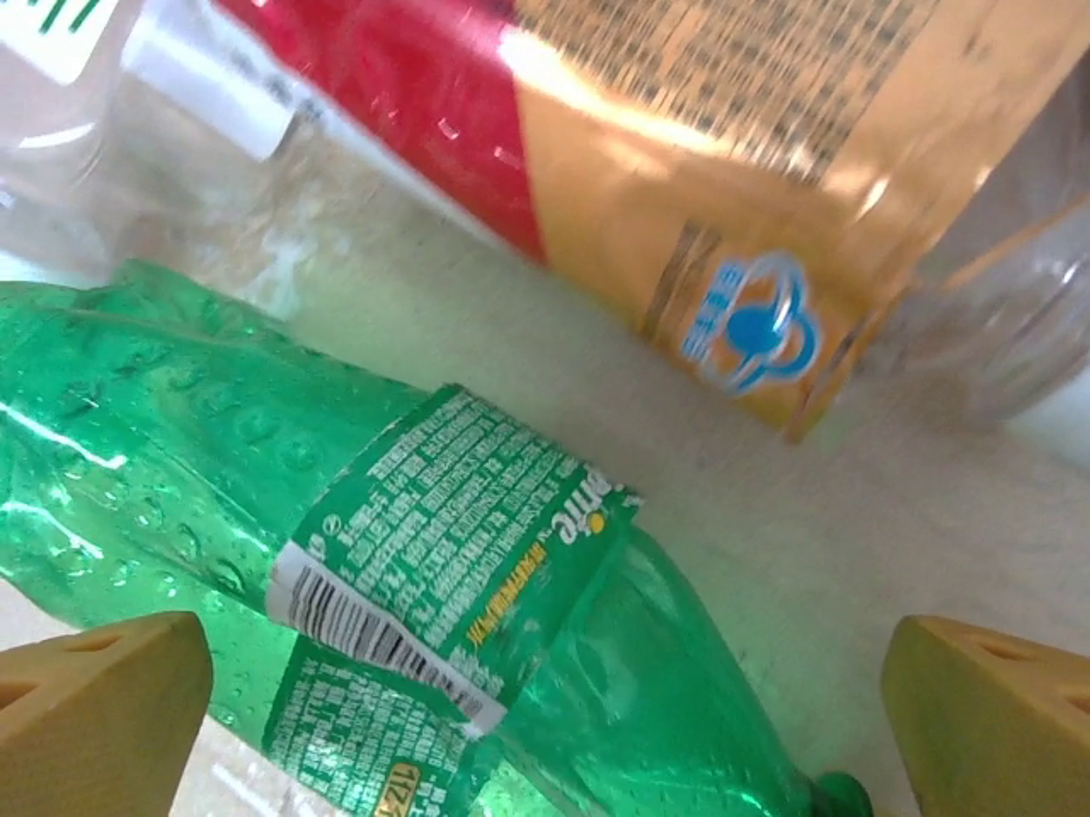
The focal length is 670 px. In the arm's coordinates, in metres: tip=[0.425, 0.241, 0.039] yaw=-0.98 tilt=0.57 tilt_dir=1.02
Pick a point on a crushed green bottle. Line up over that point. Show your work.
Crushed green bottle: pixel (426, 564)
Where the gripper would land: (545, 646)
Error right in the picture ~ -0.007 m
Error up in the picture ~ 0.015 m
Picture right, in the arm's axes = (cos(yaw), sin(yaw)) = (cos(-0.98), sin(-0.98)) = (0.557, -0.830)
Picture up, in the arm's axes = (-sin(yaw), cos(yaw)) = (0.830, 0.557)
Move = error right * picture right + error up * picture up = -0.007 * (0.557, -0.830) + 0.015 * (0.830, 0.557) = (0.009, 0.014) m
Goal = tip + move = (0.425, 0.241) + (0.009, 0.014) = (0.434, 0.255) m
Length of the move = sqrt(0.009**2 + 0.014**2) = 0.017 m
Already lined up (within 0.02 m)? 0.017 < 0.02, so yes
